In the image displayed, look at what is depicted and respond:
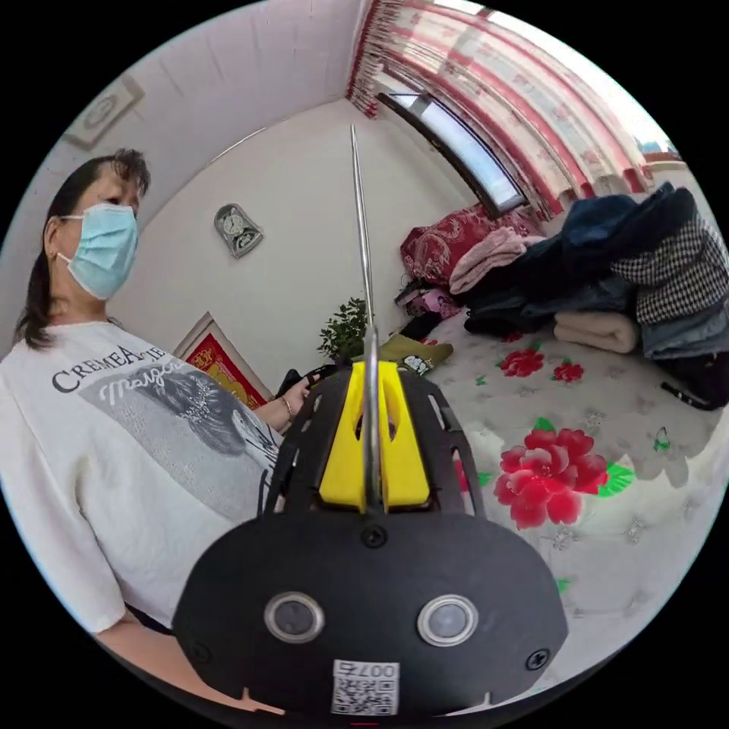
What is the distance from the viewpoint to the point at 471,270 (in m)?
0.624

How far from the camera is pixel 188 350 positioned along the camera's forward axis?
1579mm

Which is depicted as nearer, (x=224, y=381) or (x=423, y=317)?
(x=423, y=317)

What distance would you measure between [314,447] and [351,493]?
0.022 meters

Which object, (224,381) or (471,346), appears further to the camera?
(224,381)

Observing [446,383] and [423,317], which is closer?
[446,383]

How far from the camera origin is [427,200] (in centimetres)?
143.3

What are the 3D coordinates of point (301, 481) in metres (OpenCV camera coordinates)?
(-0.021, 0.035, 0.063)

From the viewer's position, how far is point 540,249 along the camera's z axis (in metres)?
0.368

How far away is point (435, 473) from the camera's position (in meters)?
0.063

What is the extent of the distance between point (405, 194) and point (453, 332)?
53.01 inches

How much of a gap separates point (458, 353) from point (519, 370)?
0.331m

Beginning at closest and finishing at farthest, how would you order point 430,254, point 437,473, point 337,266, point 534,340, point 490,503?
point 437,473
point 490,503
point 534,340
point 430,254
point 337,266

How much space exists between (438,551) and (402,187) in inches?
83.66

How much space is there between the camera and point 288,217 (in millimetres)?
1382

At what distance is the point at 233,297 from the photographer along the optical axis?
4.819 ft

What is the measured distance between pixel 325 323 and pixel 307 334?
0.517 ft

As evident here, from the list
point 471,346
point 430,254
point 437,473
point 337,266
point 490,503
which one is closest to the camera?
point 437,473

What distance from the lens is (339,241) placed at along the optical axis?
4.823 ft

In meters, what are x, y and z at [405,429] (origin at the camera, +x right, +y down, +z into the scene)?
(0.015, 0.021, 0.078)

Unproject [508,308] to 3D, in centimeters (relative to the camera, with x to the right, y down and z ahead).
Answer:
(50.3, -22.6, 63.6)

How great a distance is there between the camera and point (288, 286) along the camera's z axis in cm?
150.4

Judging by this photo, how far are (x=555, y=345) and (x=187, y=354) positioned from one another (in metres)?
2.488
